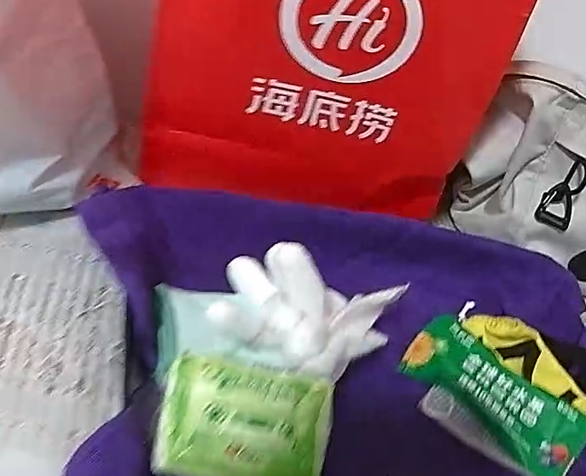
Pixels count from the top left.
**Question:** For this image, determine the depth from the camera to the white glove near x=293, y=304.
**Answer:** Approximately 25.6 cm.

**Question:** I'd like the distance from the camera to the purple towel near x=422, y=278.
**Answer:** It's roughly 37.8 cm from the lens.

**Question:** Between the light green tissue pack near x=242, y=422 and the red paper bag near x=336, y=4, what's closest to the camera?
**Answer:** That would be the light green tissue pack.

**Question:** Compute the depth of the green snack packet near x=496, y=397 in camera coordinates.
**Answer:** I'd estimate 28.5 cm.

